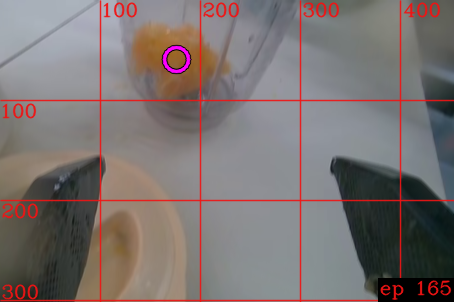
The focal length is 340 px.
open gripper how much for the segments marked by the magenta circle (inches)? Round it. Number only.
2
